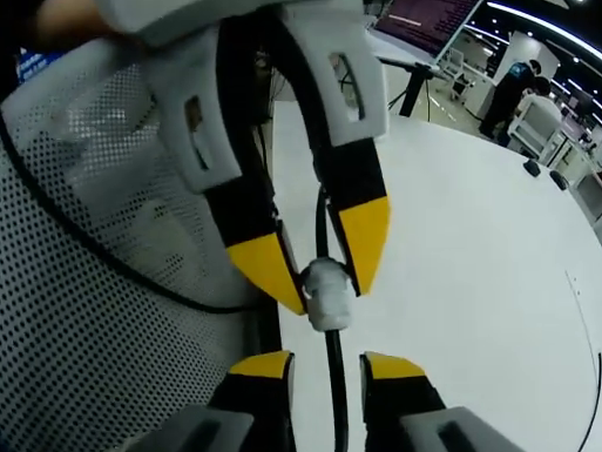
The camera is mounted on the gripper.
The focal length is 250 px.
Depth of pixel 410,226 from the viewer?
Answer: 11.7 inches
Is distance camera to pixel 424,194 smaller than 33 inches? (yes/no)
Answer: yes
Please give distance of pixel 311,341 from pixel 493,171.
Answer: 21.8 inches
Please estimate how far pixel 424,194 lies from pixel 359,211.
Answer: 12.0 inches
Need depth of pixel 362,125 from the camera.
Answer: 3.1 inches
